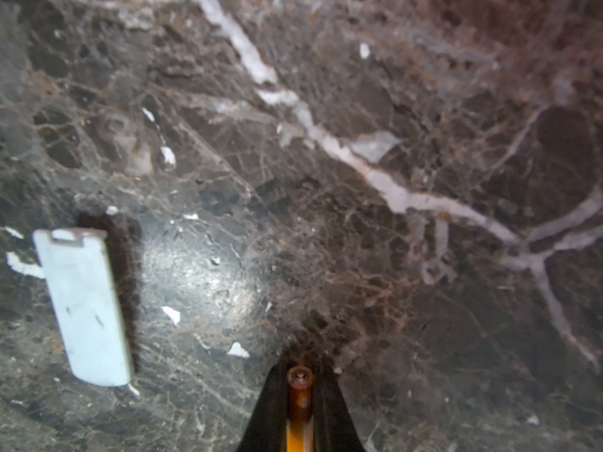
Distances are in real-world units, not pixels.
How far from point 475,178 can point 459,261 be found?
0.98 inches

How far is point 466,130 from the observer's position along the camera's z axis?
7.5cm

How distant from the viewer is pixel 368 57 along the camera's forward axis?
0.074 metres

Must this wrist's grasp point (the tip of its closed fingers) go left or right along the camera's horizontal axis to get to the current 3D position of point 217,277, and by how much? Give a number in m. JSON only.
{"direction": "left", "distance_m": 0.028}

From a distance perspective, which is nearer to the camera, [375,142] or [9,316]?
[375,142]

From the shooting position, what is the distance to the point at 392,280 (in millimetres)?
86

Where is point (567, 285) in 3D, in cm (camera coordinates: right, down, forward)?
(8.5, 1.8, 8.2)

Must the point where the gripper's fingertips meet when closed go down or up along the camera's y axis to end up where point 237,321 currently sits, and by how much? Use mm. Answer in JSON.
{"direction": "up", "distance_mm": 20}

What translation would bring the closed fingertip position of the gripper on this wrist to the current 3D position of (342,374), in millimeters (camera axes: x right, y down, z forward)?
(18, -1, 2)

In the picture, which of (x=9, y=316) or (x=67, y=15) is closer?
(x=67, y=15)

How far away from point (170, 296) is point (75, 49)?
80 mm

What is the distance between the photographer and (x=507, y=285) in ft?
0.273

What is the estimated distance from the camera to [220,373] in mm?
99

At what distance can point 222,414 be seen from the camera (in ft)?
0.337

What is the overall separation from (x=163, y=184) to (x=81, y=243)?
31 mm

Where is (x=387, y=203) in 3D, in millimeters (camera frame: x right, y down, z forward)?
(27, -6, 81)

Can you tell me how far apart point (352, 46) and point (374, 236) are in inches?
2.07

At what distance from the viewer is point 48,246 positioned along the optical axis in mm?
82

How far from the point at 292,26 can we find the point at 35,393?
0.565 ft

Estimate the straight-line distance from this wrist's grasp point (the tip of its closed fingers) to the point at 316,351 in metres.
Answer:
0.012

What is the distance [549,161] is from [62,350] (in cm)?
18.7

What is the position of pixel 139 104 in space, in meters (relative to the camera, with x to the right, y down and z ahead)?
(-0.052, -0.036, 0.081)

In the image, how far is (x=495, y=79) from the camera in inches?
2.85

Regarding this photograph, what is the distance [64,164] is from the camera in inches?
3.42
